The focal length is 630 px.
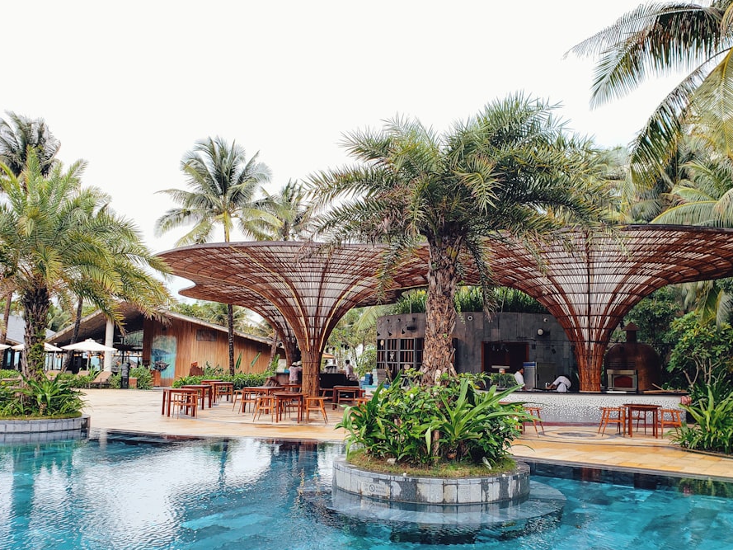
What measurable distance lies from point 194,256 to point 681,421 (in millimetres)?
11097

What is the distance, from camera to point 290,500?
6.82 metres

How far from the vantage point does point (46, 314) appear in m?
12.9

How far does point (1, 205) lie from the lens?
11.9 m

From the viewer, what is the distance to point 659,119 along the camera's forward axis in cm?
1002

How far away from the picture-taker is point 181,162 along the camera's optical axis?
28.6m

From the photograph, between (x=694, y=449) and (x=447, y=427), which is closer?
(x=447, y=427)

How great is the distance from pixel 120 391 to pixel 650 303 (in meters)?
22.1

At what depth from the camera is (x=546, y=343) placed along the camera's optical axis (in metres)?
21.9

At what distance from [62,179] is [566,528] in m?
11.3

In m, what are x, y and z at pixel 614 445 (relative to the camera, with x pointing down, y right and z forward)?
(3.03, 4.41, 11.01)

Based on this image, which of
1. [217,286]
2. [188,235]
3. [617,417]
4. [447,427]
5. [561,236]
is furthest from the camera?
[188,235]

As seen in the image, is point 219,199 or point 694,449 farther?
point 219,199

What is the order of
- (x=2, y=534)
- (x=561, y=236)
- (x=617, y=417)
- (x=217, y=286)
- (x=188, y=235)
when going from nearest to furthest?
(x=2, y=534)
(x=561, y=236)
(x=617, y=417)
(x=217, y=286)
(x=188, y=235)

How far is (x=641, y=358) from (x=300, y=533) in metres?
21.1

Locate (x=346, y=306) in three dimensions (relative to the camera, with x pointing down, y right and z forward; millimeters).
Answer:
(940, -589, 18807)

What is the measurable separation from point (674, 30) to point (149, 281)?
1084 cm

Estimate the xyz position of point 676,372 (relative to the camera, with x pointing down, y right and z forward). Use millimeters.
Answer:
(3445, 10978, 21921)

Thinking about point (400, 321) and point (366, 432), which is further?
point (400, 321)

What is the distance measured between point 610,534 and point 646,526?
0.53 m

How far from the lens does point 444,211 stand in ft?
26.5

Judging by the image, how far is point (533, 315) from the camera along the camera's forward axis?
21935 millimetres

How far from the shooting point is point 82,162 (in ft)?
48.8
